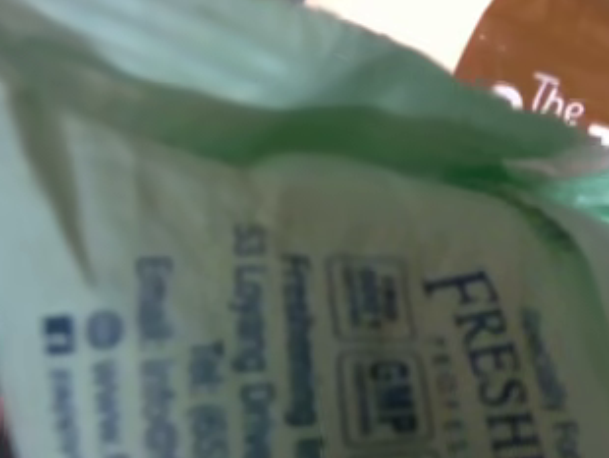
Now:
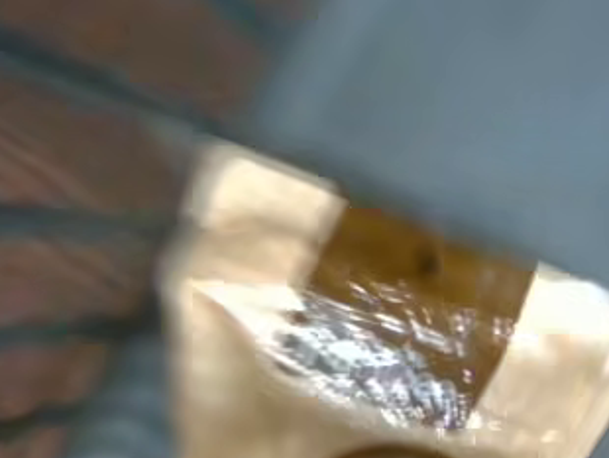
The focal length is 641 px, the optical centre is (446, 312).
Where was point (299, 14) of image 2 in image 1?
out of view
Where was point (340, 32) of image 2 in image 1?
out of view
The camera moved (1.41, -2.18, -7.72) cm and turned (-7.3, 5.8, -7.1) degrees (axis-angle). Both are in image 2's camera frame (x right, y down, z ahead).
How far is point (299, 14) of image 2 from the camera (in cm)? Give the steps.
In image 1: out of view, so can't triangulate
Estimated depth: about 20.4 cm
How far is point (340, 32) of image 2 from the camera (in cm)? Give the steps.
In image 1: out of view, so can't triangulate
Estimated depth: about 21.2 cm
